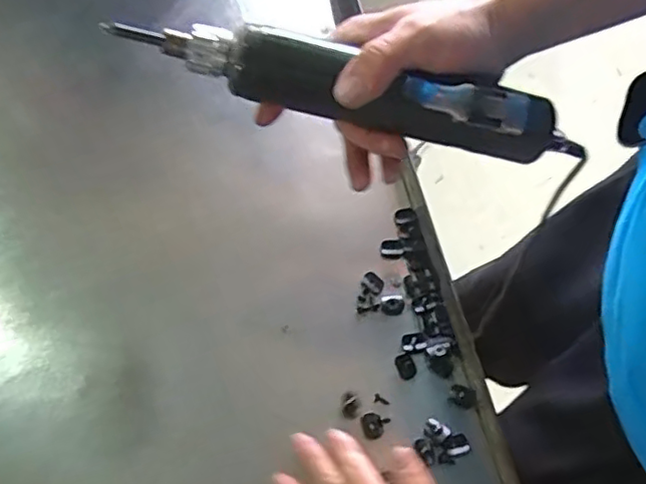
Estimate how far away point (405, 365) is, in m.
0.483
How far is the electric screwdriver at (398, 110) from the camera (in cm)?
33.2
